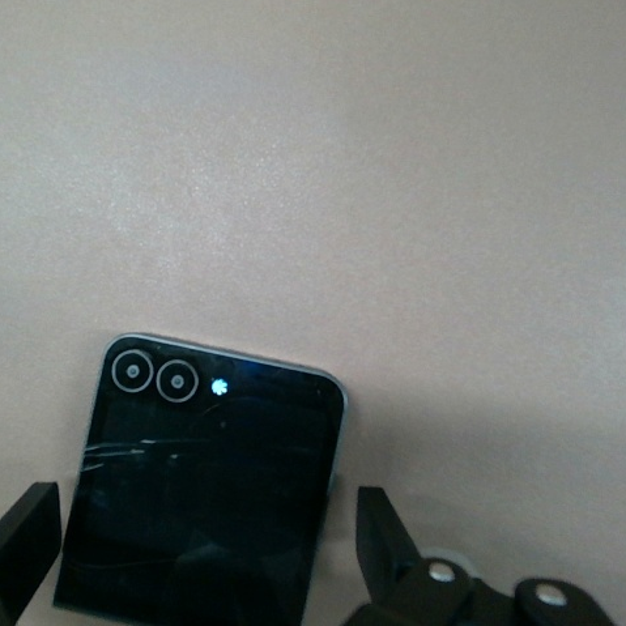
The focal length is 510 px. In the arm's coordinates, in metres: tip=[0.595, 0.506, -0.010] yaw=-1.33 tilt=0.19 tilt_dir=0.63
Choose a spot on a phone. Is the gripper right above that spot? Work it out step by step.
Phone: at (207, 476)
Spot straight below the gripper: (213, 498)
Offset right in the image ≈ 0.000 m
Offset up in the image ≈ 0.010 m
Image right, in the arm's axes = (cos(yaw), sin(yaw)) = (cos(-1.33), sin(-1.33)) = (0.238, -0.971)
Image up, in the arm's axes = (-sin(yaw), cos(yaw)) = (0.971, 0.238)
Move = offset right × image right + offset up × image up = 0.000 × (0.238, -0.971) + 0.010 × (0.971, 0.238) = (0.010, 0.002) m
Goal = tip + move = (0.595, 0.506) + (0.010, 0.002) = (0.605, 0.508) m
Length of the move = √(0.010² + 0.002²) = 0.010 m
Lined up (within 0.02 m)? 0.010 < 0.02, so yes
